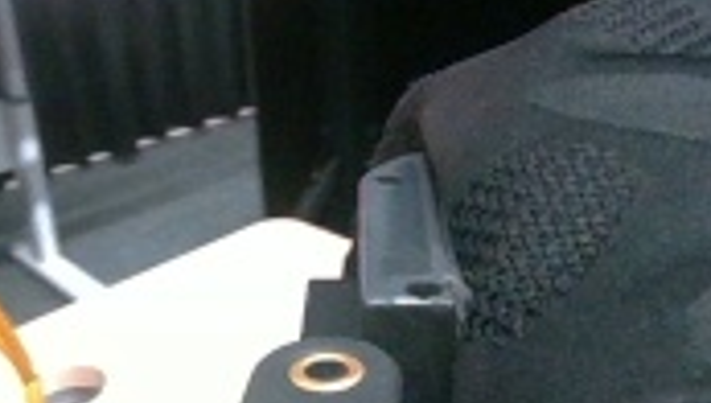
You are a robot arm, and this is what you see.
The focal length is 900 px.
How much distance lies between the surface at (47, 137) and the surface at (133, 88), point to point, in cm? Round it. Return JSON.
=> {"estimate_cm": 29}
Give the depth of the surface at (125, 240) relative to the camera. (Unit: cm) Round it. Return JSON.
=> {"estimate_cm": 212}
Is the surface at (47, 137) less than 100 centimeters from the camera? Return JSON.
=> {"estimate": false}
